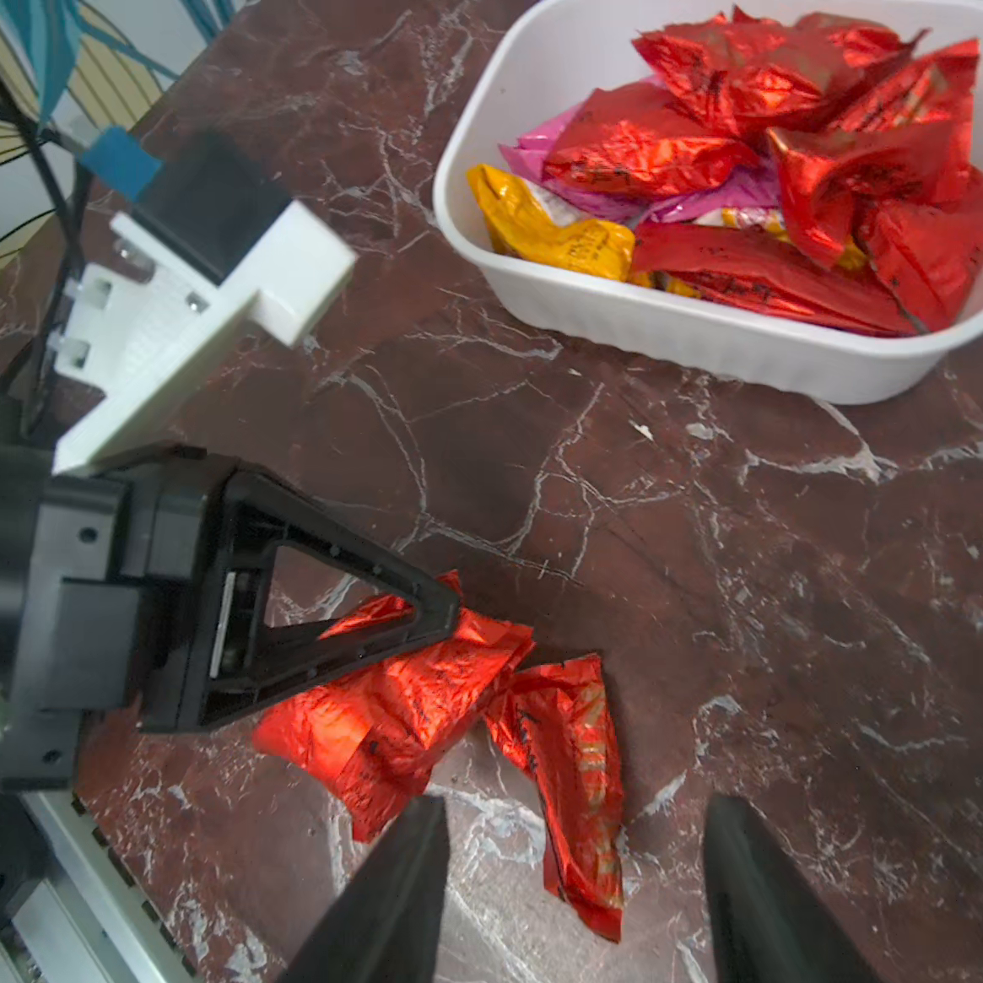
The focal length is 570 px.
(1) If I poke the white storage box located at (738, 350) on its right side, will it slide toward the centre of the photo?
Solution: Yes
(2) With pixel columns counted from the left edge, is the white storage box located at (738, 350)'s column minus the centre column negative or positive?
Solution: Positive
